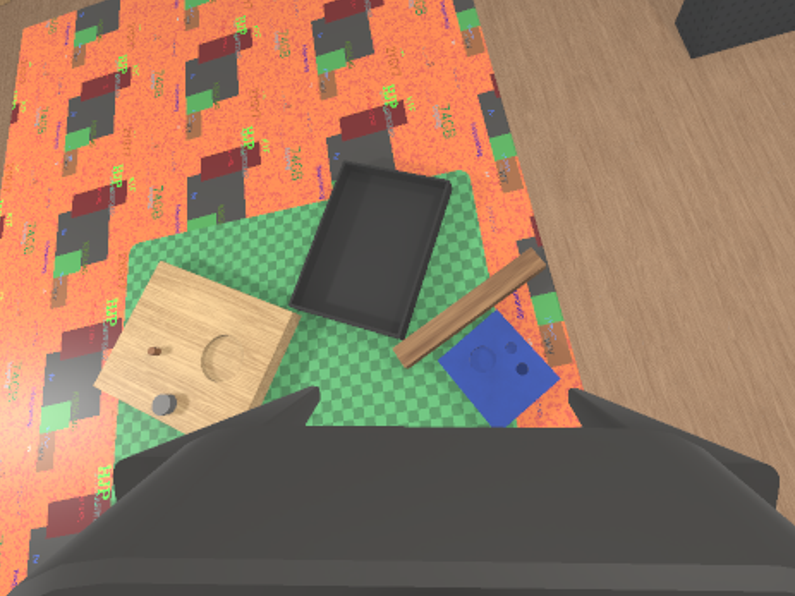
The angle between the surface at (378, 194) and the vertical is 90 deg.
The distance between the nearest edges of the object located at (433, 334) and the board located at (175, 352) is 0.119 m.
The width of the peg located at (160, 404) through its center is 0.022 m.
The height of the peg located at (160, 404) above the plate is 0.009 m.
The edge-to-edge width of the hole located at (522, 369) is 0.012 m.
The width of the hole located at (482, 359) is 0.026 m.
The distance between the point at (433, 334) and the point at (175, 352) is 0.291 m.
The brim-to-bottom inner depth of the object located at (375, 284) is 0.017 m.
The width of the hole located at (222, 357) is 0.051 m.
